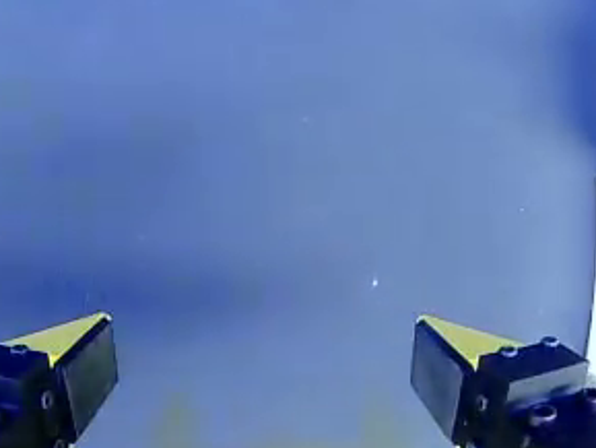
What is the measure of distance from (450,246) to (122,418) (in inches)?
7.48

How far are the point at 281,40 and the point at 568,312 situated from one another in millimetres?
247

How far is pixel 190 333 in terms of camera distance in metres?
0.196

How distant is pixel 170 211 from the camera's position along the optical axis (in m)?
0.192

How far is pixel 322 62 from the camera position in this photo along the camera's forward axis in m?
0.205

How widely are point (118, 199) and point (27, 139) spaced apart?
55 millimetres

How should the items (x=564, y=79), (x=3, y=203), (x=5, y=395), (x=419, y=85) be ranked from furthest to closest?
(x=564, y=79) → (x=419, y=85) → (x=3, y=203) → (x=5, y=395)

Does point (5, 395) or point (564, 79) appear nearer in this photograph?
point (5, 395)

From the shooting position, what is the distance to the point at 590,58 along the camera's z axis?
247mm

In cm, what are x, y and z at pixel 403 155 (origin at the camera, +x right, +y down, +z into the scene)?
(5.4, -3.4, 21.5)

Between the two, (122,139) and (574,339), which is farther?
(574,339)

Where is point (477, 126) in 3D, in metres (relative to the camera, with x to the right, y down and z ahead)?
(0.101, -0.051, 0.225)

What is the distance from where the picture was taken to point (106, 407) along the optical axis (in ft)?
0.619

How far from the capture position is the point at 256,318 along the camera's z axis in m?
0.203

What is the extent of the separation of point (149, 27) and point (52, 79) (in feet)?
0.178

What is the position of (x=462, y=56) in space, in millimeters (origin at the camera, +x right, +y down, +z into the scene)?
(96, -92, 222)

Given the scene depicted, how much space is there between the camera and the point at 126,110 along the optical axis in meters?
0.185

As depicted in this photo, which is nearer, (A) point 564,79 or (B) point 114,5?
(B) point 114,5

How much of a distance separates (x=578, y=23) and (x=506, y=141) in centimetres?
12.7

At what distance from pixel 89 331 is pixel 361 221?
14.4 cm

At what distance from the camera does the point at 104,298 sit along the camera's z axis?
187mm

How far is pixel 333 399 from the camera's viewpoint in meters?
0.213

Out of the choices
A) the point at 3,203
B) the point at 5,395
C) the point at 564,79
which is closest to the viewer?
the point at 5,395
